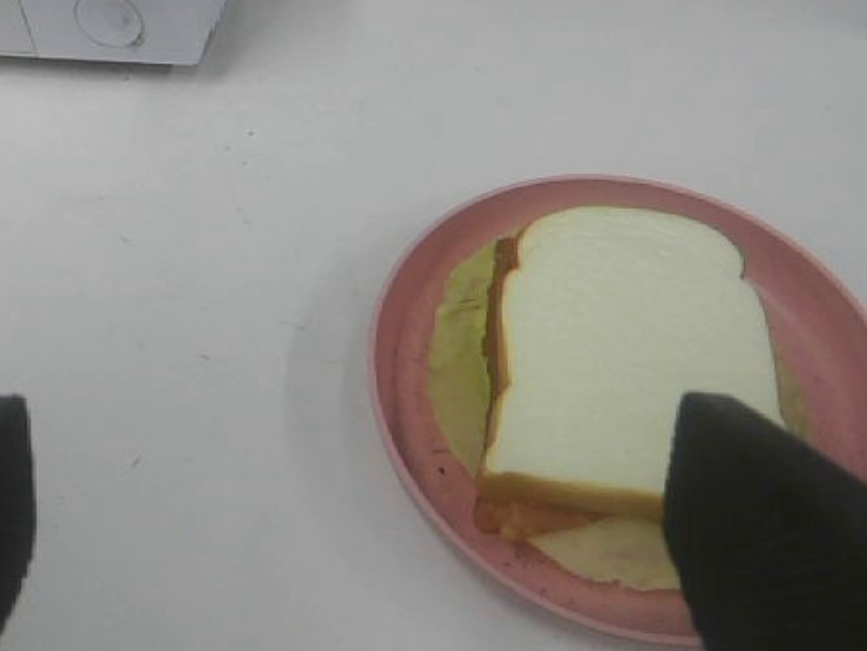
Camera view: the pink plate near (408, 348) left or right of the gripper?
Answer:
Right.
tool tip to the sandwich near (611, 356), distance please
Answer:
10.5in.
what's the forward distance to the pink plate near (408, 348) from the fingertips along the gripper's pointing direction
Answer:
10.4in.
